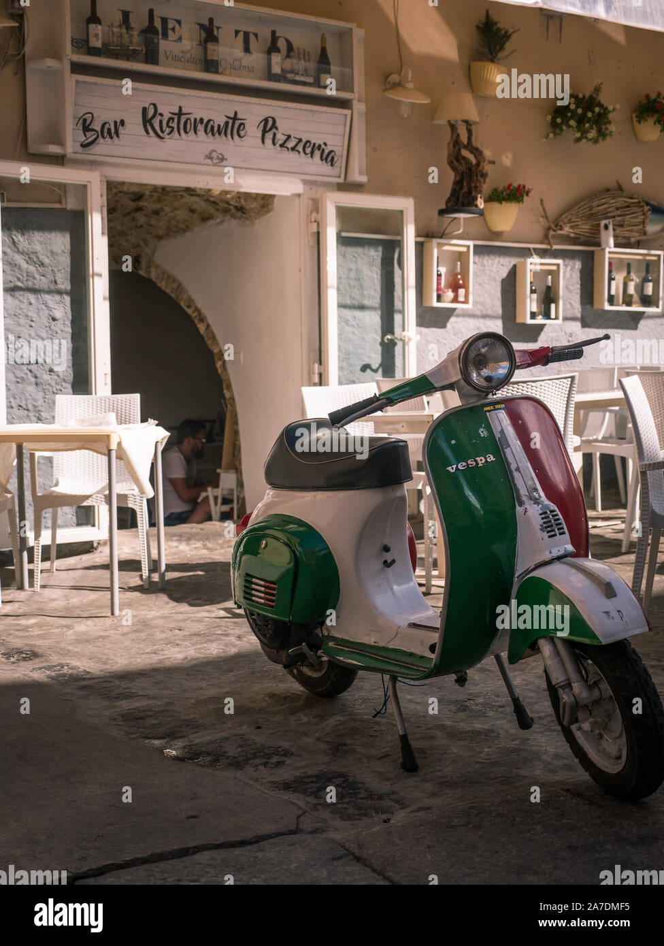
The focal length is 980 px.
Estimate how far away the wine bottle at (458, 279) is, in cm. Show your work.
Edges: (457, 260), (461, 303)
True size: about 31.2 cm
Size in pixels = sqrt((461 - 457)^2 + (303 - 260)^2) = 43 px
Distance = focal length * true size / size in pixels = 980 * 31.2 / 43 = 711.1 cm
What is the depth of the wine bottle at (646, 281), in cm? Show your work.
Edges: (649, 262), (645, 307)
True size: about 36.7 cm
Size in pixels = sqrt((649 - 645)^2 + (307 - 262)^2) = 45 px
Distance = focal length * true size / size in pixels = 980 * 36.7 / 45 = 799.2 cm
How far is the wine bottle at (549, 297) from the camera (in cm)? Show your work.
Edges: (549, 274), (549, 319)
True size: about 35.3 cm
Size in pixels = 319 - 274 = 45 px
Distance = focal length * true size / size in pixels = 980 * 35.3 / 45 = 768.8 cm
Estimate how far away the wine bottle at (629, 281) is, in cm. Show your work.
Edges: (628, 261), (628, 307)
True size: about 36.8 cm
Size in pixels = 307 - 261 = 46 px
Distance = focal length * true size / size in pixels = 980 * 36.8 / 46 = 784.0 cm
